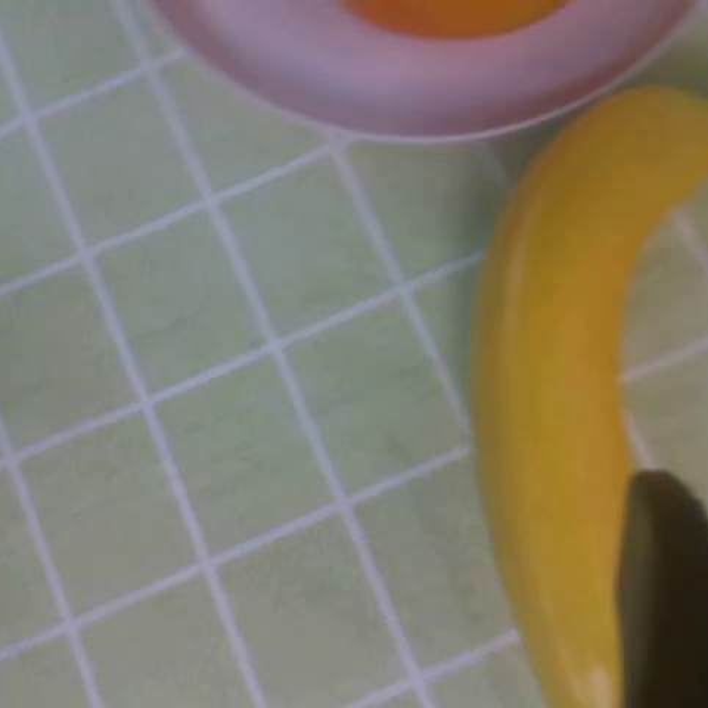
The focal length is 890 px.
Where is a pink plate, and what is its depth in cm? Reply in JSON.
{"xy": [316, 62], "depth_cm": 27.4}
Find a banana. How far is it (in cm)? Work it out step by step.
Location: (556, 465)
Edge pixels: (512, 602), (689, 95)
Apparent span = sqrt((689 - 512)**2 + (602 - 95)**2) = 537 px
True span ~ 14.0 cm
Distance from the camera = focal length * true span / apparent span = 890 * 14.0 / 537 = 23.2 cm
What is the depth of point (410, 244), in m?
0.262
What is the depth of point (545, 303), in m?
0.218
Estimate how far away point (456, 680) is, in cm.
23.8
